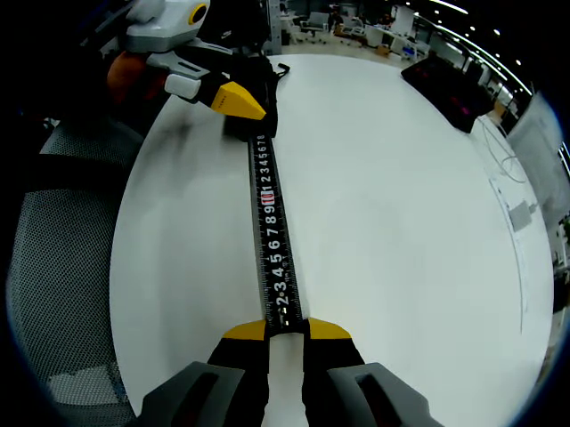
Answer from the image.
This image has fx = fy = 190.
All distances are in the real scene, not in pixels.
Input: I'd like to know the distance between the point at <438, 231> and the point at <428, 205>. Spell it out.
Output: three centimetres
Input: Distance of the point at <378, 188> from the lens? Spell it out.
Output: seventeen centimetres
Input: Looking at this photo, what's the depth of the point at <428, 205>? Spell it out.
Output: sixteen centimetres
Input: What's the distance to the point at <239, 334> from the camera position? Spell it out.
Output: eight centimetres
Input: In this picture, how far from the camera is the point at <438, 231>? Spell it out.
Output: fifteen centimetres
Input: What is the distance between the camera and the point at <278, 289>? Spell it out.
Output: eleven centimetres
